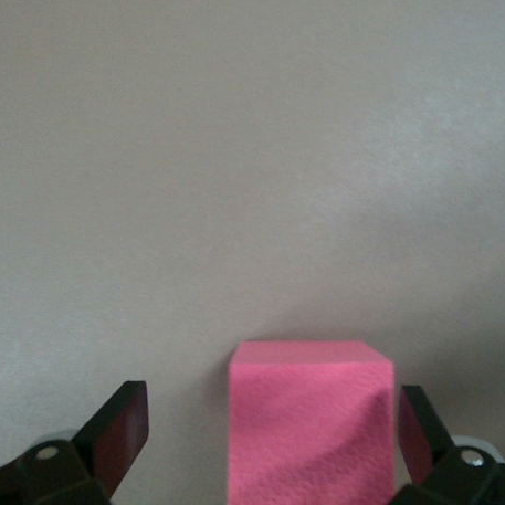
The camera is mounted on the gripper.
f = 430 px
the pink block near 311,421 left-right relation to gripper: right
